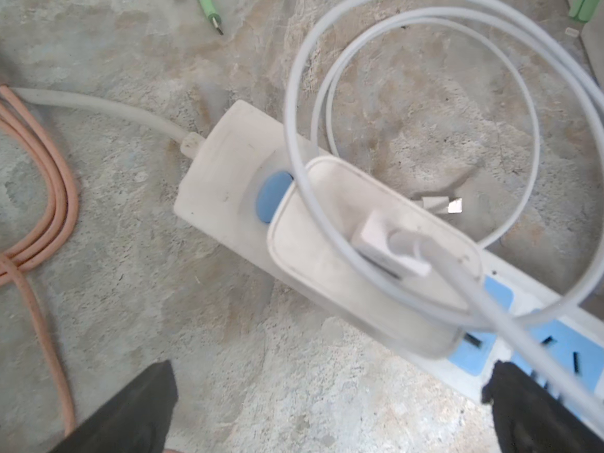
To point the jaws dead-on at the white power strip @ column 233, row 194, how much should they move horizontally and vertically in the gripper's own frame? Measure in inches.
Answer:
left by 1.5 inches, up by 0.9 inches
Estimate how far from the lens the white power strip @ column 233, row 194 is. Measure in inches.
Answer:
about 5.3 inches
